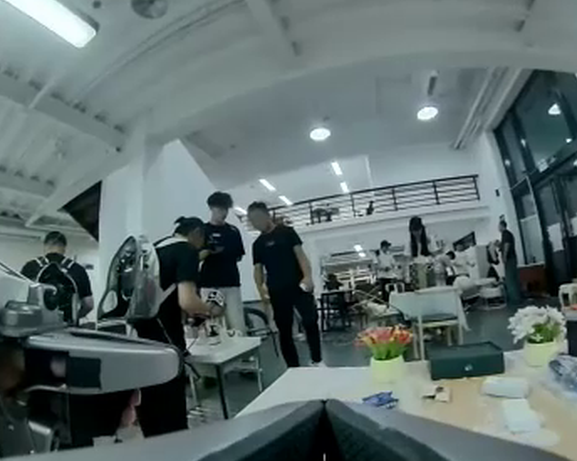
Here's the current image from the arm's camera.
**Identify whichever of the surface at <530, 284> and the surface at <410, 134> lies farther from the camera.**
The surface at <410, 134>.

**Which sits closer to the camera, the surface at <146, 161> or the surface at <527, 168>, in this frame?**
The surface at <146, 161>.

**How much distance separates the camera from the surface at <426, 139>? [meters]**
6.54 metres.

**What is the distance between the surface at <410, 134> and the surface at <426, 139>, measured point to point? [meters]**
0.51 metres.

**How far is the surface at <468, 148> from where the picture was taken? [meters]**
6.26 metres.

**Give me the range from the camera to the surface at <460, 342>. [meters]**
1.71 metres.

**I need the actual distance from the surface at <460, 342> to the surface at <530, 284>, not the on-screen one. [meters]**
4.34 metres.

